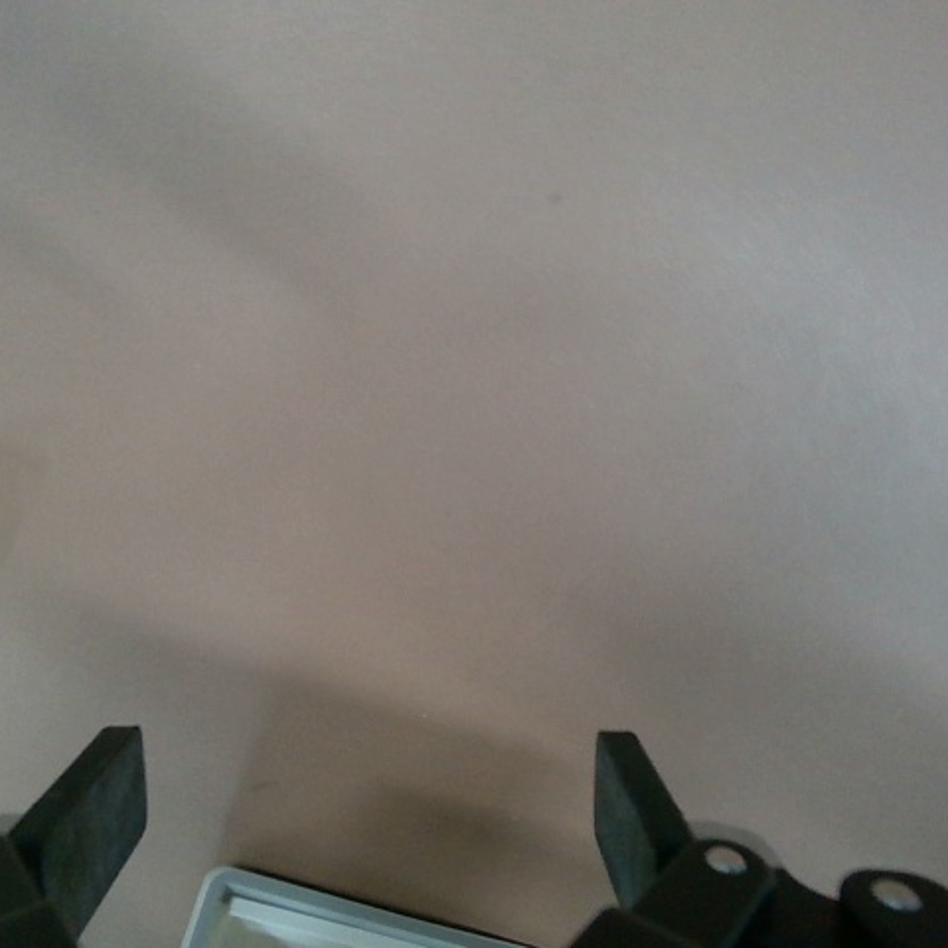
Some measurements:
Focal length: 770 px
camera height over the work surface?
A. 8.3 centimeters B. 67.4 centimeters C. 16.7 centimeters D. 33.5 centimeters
D
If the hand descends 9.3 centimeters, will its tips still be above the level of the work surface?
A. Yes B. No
A
